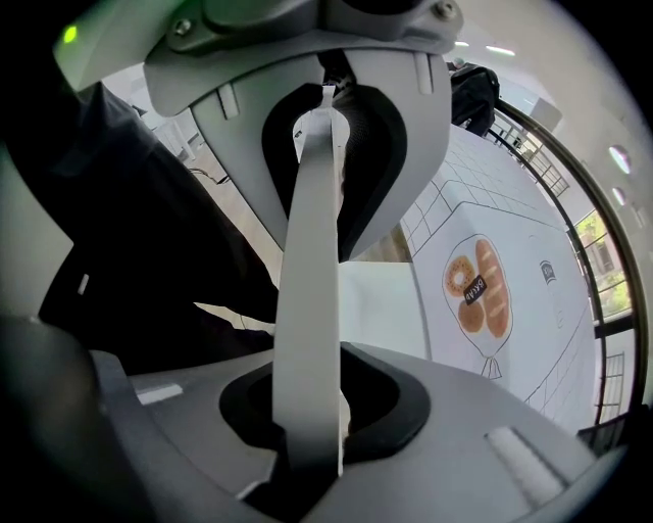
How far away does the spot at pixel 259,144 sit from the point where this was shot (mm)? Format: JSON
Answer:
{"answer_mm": 47}
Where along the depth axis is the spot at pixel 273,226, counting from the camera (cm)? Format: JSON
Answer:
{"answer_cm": 7.6}
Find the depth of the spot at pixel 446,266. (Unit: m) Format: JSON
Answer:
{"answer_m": 0.229}
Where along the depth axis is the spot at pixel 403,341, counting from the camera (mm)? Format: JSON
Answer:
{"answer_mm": 387}
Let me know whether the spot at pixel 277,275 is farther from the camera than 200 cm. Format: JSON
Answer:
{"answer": false}
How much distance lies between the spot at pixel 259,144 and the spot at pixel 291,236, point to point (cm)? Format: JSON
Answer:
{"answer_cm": 3.9}
